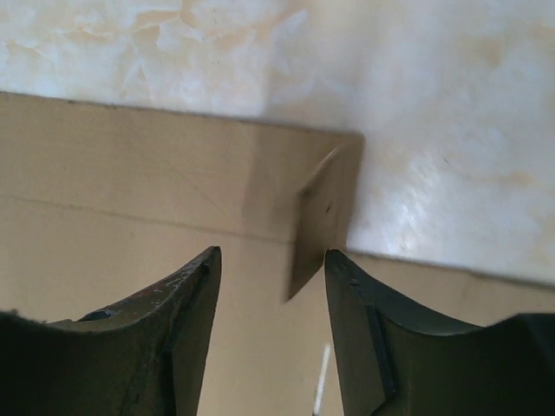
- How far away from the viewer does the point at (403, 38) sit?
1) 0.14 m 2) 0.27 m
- 1)
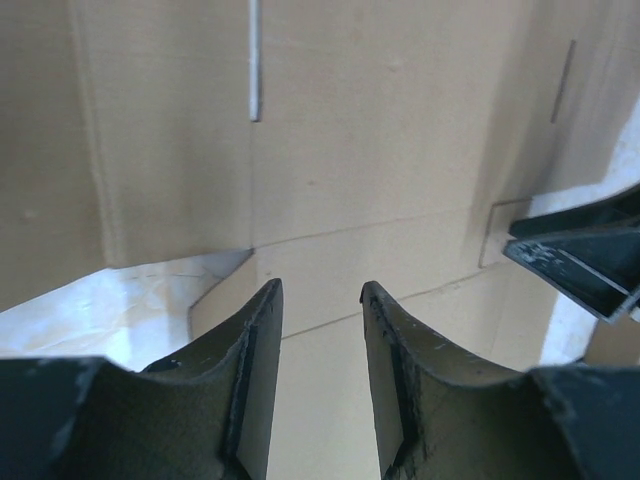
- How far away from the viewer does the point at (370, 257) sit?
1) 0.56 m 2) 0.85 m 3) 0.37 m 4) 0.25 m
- 4)
